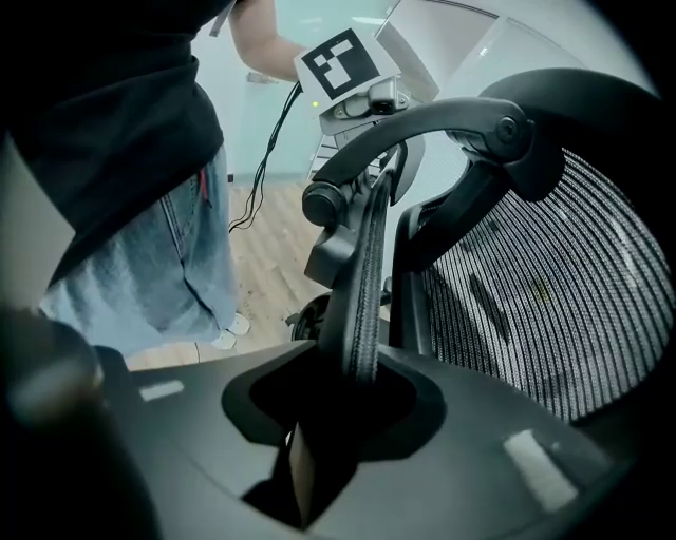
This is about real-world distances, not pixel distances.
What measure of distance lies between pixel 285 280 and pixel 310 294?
0.210 meters

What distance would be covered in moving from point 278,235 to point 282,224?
0.147 m

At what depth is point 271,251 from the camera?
1205mm

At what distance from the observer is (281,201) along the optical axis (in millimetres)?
1523

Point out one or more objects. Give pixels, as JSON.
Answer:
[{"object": "mesh", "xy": [549, 296]}]

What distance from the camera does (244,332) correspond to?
0.841 m

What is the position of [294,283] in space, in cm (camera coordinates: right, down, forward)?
(-32.9, 12.9, 115.2)

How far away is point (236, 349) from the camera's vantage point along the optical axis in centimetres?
77.5

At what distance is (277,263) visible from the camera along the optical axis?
117.7 centimetres

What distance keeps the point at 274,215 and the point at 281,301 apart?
820 millimetres

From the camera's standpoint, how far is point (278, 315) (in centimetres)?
98.6

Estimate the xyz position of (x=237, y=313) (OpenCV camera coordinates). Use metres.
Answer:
(-0.629, 0.298, 0.871)

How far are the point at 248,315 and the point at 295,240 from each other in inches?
28.33

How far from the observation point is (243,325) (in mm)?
861

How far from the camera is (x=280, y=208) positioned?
147.1 cm
